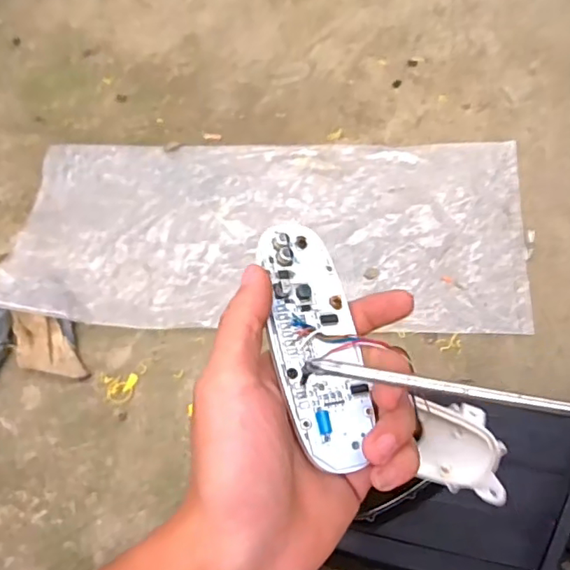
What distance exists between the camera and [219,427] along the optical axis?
0.20 m

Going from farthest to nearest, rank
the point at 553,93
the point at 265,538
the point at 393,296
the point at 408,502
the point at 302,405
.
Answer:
the point at 553,93
the point at 408,502
the point at 393,296
the point at 302,405
the point at 265,538

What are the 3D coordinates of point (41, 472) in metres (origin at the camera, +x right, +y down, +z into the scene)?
(-0.323, 0.259, 0.750)

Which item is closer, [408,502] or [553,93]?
[408,502]

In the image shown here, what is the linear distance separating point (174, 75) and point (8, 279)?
0.51m

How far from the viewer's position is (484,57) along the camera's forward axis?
1.10 m

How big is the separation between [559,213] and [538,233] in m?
0.05

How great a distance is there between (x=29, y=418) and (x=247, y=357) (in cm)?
69.6

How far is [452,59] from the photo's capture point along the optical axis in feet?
3.65

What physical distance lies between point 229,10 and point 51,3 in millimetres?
364

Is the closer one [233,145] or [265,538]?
[265,538]

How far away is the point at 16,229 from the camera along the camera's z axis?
3.315 feet

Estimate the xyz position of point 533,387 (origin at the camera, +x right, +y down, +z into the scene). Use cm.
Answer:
(35.2, 14.4, 72.7)

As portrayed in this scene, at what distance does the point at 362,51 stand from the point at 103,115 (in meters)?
0.49

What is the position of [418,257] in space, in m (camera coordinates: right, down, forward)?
(0.211, -0.035, 0.867)

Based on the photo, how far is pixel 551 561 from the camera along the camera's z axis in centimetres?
39.6

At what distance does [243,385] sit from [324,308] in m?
0.07

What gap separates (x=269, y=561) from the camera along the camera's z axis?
0.640 feet

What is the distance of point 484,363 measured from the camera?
75.1cm

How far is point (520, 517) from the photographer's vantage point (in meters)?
0.44

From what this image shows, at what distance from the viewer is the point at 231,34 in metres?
1.22

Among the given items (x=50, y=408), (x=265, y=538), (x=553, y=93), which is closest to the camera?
(x=265, y=538)

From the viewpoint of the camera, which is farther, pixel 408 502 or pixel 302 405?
pixel 408 502
